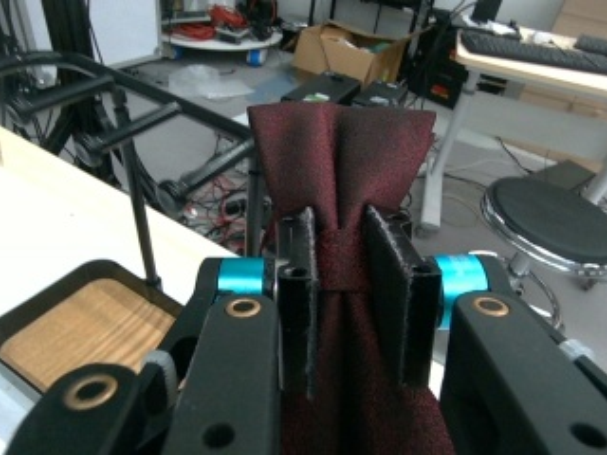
Report the depth value at the spot at x=257, y=344. A rough figure will do. Say it as you would aloud. Answer: Six centimetres
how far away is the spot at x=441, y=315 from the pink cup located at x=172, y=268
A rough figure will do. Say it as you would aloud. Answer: Not in view
how far is it the spot at x=226, y=228 to the rack located at x=74, y=328
A rough figure will do. Say it as you would aloud. Answer: One hundred two centimetres
At what distance from the camera does the spot at x=570, y=114 appear? A rough figure will do. Say it as you would aloud. Answer: One hundred forty-eight centimetres
